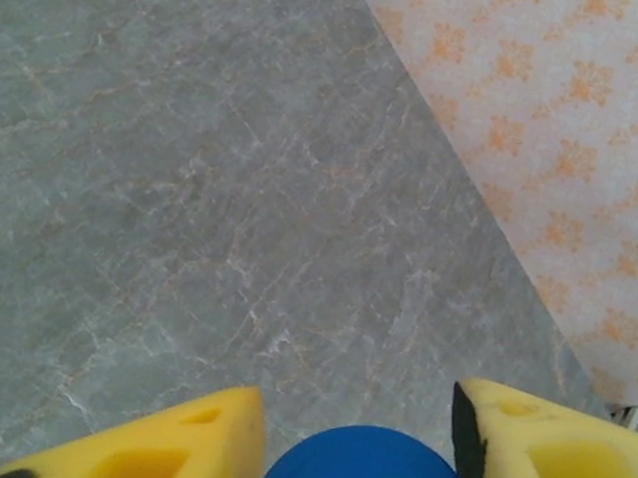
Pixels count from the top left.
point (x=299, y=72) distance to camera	56.3 centimetres.
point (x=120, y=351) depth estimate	37.3 centimetres.
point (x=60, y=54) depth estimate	42.2 centimetres.
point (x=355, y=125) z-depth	58.5 centimetres.
